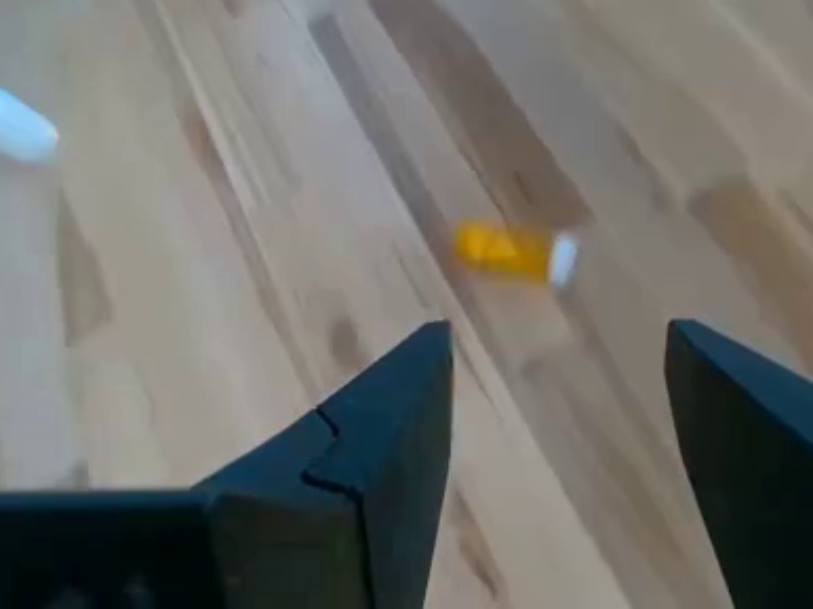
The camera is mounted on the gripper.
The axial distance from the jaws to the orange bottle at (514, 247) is 247 mm.
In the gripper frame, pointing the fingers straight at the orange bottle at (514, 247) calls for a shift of 6 mm to the left and 83 mm down.
